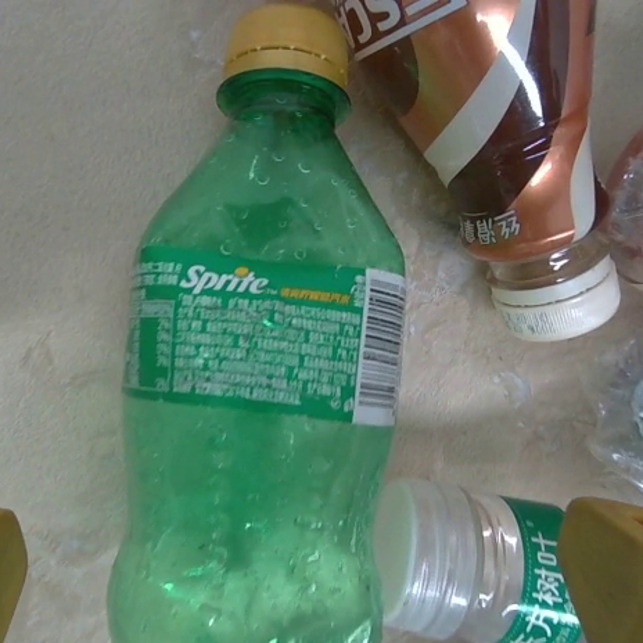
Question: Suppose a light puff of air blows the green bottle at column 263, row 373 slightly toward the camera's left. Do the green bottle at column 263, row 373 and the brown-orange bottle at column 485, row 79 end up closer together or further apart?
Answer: Further apart.

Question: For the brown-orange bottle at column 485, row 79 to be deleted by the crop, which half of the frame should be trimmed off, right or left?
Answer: Right.

